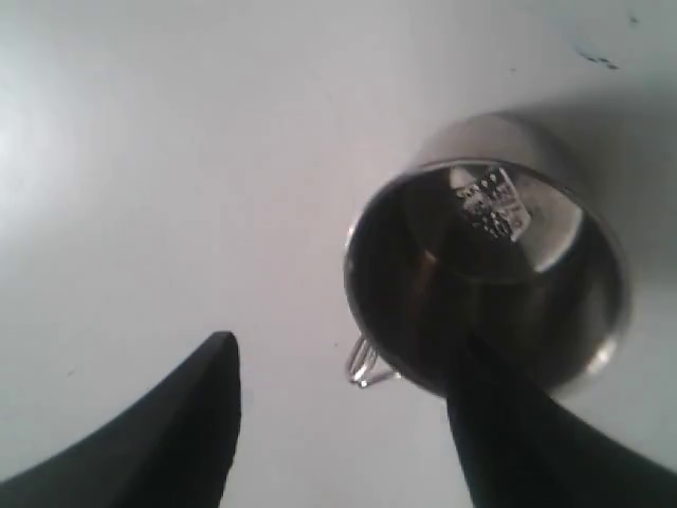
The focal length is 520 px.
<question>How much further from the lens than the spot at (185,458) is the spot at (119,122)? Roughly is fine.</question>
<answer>21cm</answer>
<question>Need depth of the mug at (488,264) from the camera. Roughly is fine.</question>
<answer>24cm</answer>
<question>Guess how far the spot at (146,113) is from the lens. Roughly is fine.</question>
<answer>28cm</answer>
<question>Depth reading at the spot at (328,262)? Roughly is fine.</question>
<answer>27cm</answer>
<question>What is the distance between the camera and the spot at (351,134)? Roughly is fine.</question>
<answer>25cm</answer>
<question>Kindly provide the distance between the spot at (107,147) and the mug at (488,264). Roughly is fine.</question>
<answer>22cm</answer>
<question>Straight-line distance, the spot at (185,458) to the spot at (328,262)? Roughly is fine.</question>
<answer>19cm</answer>
